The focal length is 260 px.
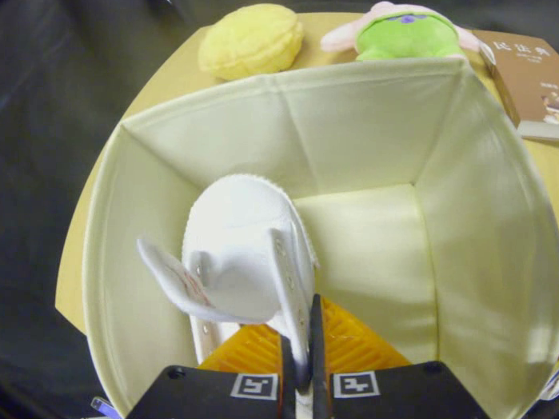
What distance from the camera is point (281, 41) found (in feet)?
0.917

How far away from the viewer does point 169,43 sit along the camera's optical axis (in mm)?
588

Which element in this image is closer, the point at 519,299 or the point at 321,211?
the point at 519,299

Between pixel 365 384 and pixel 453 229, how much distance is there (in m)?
0.144

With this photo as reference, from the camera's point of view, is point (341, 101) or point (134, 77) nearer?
point (341, 101)

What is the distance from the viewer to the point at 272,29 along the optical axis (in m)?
0.271

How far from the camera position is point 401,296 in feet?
0.656

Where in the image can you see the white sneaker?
[247, 250]

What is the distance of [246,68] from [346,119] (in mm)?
247

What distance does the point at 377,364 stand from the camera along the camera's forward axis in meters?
0.072

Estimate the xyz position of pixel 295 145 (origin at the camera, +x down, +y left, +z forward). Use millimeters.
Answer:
(-46, -10, 160)

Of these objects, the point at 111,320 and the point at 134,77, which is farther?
the point at 134,77

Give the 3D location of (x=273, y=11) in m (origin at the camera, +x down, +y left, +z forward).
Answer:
(-0.339, 0.021, 0.284)

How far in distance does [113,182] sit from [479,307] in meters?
0.229

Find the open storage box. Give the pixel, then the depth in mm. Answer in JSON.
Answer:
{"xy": [492, 226], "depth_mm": 101}

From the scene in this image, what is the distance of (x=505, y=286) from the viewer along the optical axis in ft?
0.283

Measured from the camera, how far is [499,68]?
0.219m

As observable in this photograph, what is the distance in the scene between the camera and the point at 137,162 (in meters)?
0.149

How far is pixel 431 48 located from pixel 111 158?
0.329 metres
